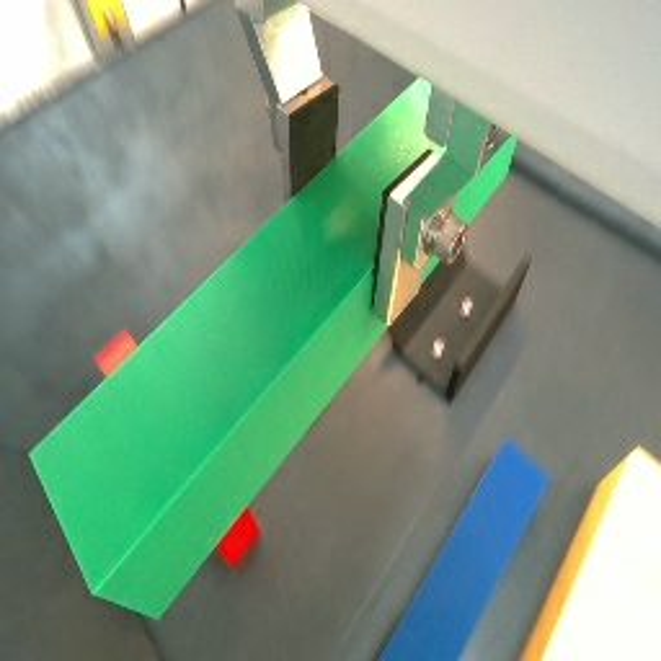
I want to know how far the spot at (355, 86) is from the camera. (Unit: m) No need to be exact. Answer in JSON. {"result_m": 0.51}
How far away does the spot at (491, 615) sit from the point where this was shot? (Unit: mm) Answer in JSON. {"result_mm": 294}
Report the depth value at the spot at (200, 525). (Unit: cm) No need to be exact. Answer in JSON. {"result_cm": 13}
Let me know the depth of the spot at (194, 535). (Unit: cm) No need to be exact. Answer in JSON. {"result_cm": 13}
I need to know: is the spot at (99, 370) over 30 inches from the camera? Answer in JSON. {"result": false}
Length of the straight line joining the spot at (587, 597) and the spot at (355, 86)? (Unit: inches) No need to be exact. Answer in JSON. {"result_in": 18}
